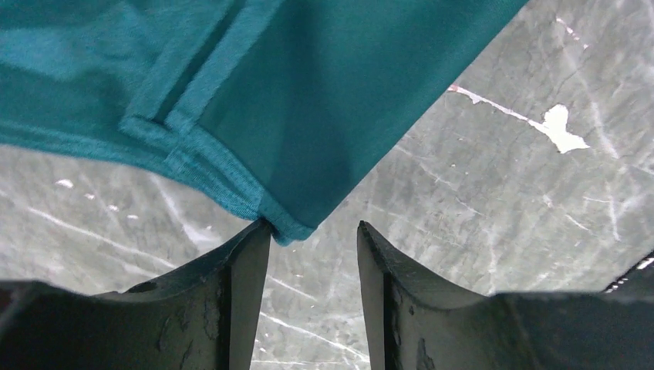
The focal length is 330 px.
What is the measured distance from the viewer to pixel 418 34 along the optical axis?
114 mm

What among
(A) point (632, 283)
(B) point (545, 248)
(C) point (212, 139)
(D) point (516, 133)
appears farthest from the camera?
(A) point (632, 283)

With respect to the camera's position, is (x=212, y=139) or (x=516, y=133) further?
(x=516, y=133)

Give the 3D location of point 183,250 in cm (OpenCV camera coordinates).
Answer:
(-7.4, 3.3, 17.3)

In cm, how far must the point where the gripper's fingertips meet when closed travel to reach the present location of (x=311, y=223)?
0.3

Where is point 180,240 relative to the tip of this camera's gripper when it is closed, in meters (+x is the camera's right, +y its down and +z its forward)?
(-0.068, 0.010, 0.019)

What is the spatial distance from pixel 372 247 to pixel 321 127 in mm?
51

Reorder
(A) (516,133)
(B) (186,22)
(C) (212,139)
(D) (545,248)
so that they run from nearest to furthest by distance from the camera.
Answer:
(B) (186,22) < (C) (212,139) < (A) (516,133) < (D) (545,248)

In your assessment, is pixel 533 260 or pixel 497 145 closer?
pixel 497 145

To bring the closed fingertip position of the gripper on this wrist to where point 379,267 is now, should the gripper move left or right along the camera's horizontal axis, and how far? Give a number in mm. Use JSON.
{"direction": "right", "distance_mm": 21}

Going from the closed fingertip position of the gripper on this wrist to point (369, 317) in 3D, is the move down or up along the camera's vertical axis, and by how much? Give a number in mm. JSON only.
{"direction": "down", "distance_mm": 25}

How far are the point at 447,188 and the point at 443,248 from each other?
4.2 centimetres

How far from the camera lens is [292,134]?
132 millimetres

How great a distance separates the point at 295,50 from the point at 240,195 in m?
0.063

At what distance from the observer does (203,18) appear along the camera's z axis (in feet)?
0.350

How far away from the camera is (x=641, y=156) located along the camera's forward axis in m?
0.166

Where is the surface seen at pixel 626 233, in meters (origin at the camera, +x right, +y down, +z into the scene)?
(0.180, 0.028, 0.197)

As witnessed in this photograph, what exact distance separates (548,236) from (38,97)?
0.818 feet

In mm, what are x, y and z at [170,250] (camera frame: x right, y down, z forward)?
(-81, 33, 171)

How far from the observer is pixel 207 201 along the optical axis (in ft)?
0.516

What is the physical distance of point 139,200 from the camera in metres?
0.153

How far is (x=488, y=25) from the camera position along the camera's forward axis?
0.367 ft

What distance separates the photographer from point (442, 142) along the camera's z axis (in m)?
0.151

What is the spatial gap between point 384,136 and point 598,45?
0.094 m

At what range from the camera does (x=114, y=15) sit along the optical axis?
0.106m

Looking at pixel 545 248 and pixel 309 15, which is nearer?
pixel 309 15

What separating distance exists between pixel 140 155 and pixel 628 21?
0.653 feet
